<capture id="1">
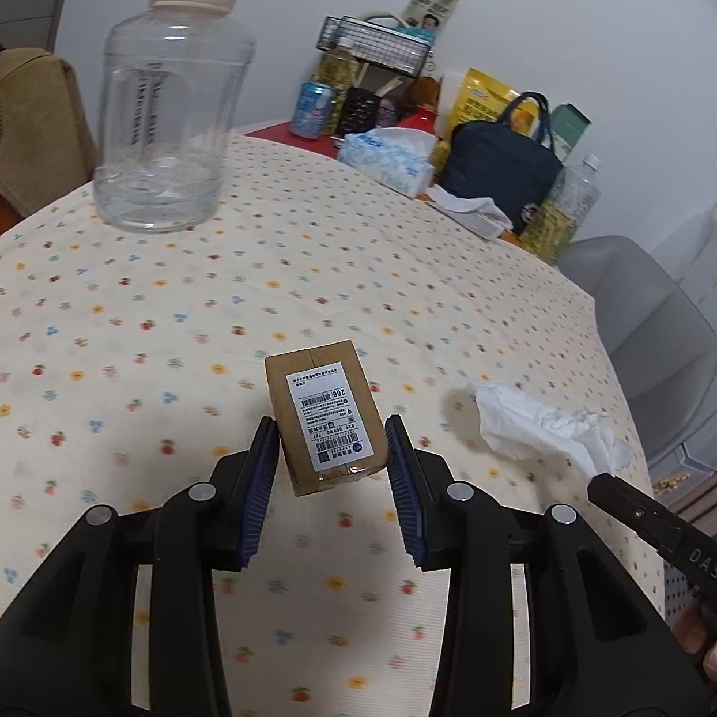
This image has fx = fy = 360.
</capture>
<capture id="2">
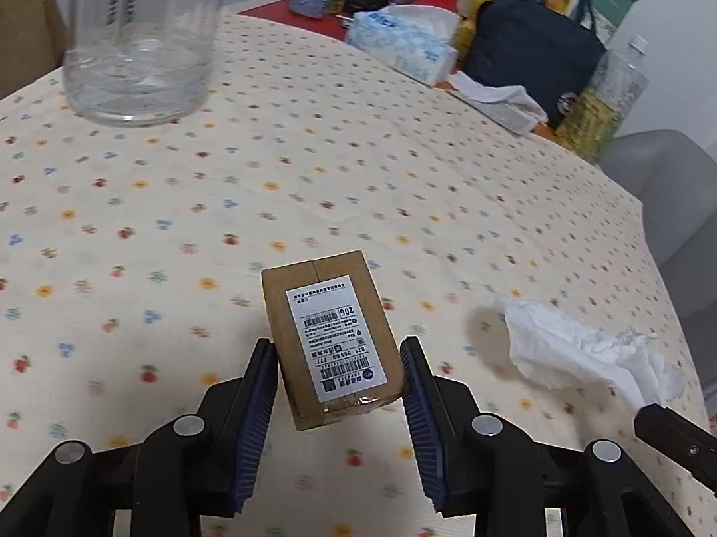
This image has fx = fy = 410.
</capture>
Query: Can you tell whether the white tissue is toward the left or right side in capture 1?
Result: right
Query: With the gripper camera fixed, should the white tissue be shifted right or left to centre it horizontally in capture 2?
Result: left
